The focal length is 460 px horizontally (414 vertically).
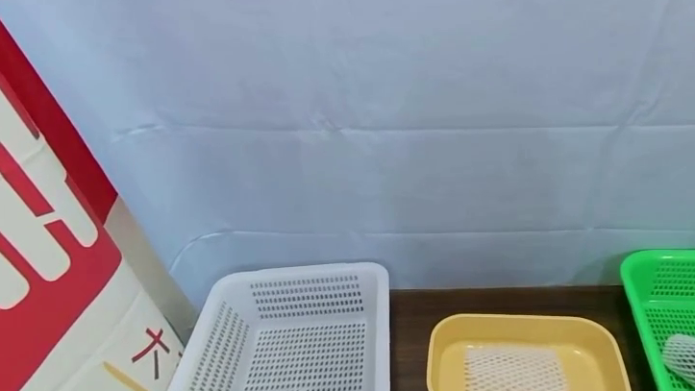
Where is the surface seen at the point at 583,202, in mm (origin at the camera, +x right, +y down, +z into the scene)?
(331, 9, 606)

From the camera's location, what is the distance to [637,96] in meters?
0.486

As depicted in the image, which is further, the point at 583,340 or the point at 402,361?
the point at 402,361

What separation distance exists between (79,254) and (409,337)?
0.442m

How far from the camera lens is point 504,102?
0.517 metres

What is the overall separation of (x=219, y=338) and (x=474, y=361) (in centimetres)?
37.1

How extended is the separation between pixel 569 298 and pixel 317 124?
496 millimetres

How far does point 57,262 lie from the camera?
0.512 metres

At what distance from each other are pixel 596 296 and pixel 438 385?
0.310 m

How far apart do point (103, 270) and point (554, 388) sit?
0.580 meters

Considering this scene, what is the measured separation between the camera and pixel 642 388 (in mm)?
548

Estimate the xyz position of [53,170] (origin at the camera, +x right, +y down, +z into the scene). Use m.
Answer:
(-0.299, -0.027, 0.526)

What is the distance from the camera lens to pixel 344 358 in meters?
0.691

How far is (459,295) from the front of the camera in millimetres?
728

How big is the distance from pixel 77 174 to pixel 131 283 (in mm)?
163

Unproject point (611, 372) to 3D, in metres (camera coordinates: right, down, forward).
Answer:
(0.342, 0.255, 0.539)

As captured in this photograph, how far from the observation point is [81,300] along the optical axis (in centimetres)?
53.6

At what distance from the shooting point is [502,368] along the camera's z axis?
57.8 centimetres

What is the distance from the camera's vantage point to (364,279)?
72.0cm
